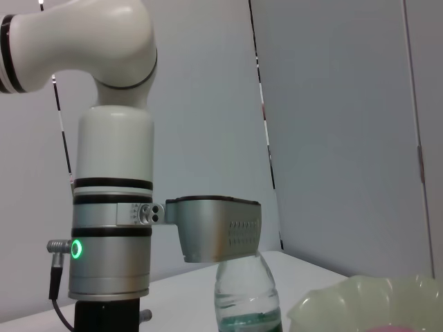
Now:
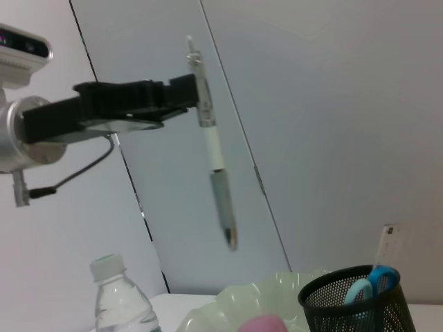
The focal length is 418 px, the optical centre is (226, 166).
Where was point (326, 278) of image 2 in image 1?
out of view
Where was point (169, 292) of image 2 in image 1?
[283, 251]
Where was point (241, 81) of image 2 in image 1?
[428, 40]
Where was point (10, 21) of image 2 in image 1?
out of view
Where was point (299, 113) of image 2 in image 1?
out of view
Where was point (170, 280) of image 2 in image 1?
[287, 243]
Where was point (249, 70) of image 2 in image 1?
out of view
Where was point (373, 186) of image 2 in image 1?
out of view
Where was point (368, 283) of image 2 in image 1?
out of view
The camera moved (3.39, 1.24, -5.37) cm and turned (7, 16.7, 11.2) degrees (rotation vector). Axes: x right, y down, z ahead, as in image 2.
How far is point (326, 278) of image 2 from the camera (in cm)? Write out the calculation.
In image 1: out of view, so can't triangulate
Depth by eye ≈ 37.0 cm
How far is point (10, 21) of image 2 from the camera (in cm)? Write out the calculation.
In image 1: out of view, so can't triangulate
Depth by eye ≈ 84.7 cm
